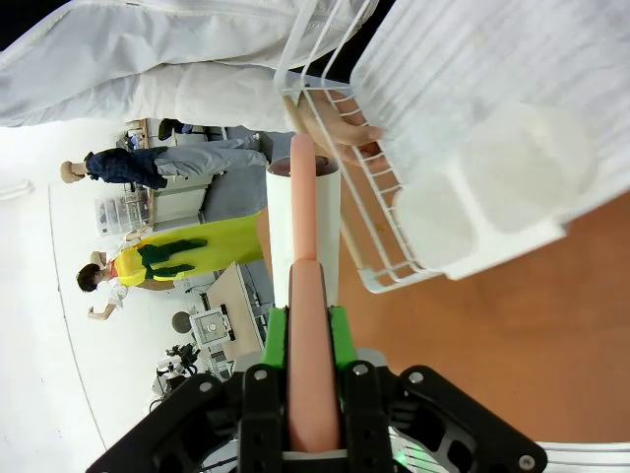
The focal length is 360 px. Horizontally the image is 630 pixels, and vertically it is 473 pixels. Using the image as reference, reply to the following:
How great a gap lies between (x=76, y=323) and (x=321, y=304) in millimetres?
5815

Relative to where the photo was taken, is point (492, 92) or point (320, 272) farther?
point (492, 92)

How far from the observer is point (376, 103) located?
1.779 feet

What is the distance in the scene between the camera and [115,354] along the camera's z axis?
4698 millimetres

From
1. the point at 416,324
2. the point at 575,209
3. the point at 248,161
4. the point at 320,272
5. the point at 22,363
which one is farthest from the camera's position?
the point at 22,363

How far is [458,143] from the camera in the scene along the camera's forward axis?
42.4 centimetres

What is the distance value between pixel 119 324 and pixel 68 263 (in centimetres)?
127.1

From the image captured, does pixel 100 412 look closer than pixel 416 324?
No

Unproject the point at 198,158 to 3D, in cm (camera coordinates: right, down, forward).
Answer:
(-97.6, -70.4, 280.0)

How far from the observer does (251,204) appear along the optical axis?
4158 mm

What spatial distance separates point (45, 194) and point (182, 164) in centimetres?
379.0

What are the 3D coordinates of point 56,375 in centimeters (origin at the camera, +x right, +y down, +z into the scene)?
(-392.7, 201.7, 410.2)

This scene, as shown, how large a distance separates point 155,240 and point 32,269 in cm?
337.2

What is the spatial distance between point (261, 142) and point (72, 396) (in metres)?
4.655

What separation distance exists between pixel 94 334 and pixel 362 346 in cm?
536.2

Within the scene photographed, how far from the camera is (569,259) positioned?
31.9 cm

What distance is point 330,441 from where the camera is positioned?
9.0 centimetres

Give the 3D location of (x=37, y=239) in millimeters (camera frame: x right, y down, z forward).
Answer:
(-4357, -45, 4376)

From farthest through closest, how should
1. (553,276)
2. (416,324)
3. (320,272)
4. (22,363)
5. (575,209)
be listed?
(22,363) → (416,324) → (553,276) → (575,209) → (320,272)

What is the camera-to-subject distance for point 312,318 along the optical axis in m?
0.134

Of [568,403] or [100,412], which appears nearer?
[568,403]

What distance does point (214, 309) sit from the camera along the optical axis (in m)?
2.490

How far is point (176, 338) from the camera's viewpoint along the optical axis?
206.09 inches
